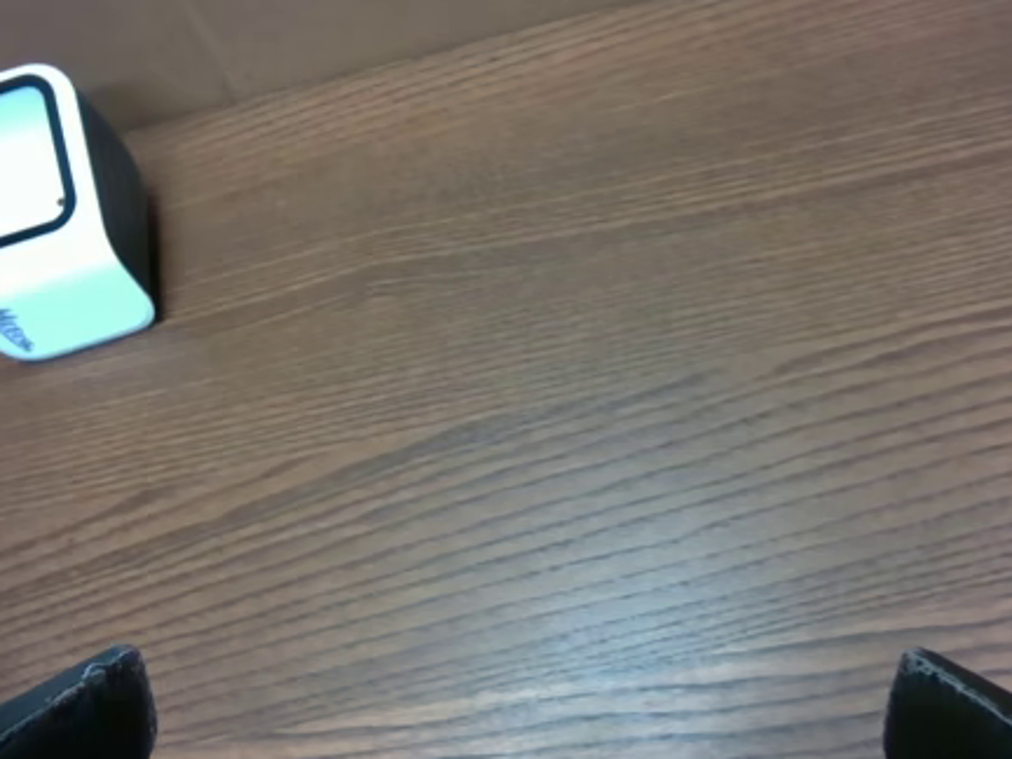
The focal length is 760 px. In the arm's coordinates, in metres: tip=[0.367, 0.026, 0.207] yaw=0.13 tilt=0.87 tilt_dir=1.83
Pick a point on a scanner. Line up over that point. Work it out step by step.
Scanner: pixel (19, 216)
Going straight down, the gripper lands at: (601, 739)
Offset right in the picture ≈ -0.271 m
Offset up in the picture ≈ 0.231 m
Picture right, in the arm's axes = (cos(yaw), sin(yaw)) = (cos(0.13), sin(0.13)) = (0.992, 0.130)
Picture up, in the arm's axes = (-sin(yaw), cos(yaw)) = (-0.130, 0.992)
Move = offset right · picture right + offset up · picture up = -0.271 · (0.992, 0.130) + 0.231 · (-0.130, 0.992) = (-0.299, 0.194) m
New position = tip + move = (0.367, 0.026) + (-0.299, 0.194) = (0.068, 0.220) m
Length of the move = √((-0.299)² + 0.194²) = 0.356 m
Lined up to begin with (within 0.02 m)? 0.356 ≥ 0.02, so no
